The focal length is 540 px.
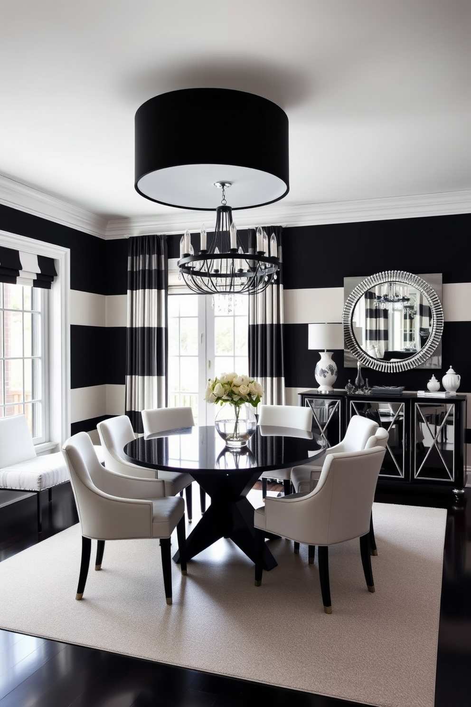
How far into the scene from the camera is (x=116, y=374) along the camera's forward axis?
20.6 feet

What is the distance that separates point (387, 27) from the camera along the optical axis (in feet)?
7.87

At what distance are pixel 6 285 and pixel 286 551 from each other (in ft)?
11.0

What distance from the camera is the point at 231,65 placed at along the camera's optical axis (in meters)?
2.72

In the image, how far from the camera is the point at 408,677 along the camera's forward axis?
7.34ft

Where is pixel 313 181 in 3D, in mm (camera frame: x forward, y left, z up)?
(4707, -684, 1504)

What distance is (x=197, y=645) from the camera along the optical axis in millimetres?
2473

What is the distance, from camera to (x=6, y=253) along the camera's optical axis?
15.4ft

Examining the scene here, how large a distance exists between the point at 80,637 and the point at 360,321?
386 centimetres

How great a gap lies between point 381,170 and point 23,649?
408cm

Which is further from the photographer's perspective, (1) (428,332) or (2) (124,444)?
(1) (428,332)

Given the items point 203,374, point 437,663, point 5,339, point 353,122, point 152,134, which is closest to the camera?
point 437,663

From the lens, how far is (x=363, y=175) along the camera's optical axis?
14.9 ft

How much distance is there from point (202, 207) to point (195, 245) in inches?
91.0

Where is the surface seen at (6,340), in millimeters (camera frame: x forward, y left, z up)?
(4914, 2091, 115)

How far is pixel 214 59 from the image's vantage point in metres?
2.65

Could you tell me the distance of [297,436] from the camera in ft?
12.6

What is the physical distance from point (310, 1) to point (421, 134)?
172 cm

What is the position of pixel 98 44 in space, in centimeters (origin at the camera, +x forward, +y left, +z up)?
(253, 64, 145)

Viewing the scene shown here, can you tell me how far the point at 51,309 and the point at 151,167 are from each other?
2.97 meters

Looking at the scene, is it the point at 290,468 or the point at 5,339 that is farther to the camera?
the point at 5,339

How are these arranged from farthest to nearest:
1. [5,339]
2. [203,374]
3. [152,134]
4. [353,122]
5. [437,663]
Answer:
1. [203,374]
2. [5,339]
3. [353,122]
4. [152,134]
5. [437,663]

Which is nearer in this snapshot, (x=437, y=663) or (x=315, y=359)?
(x=437, y=663)
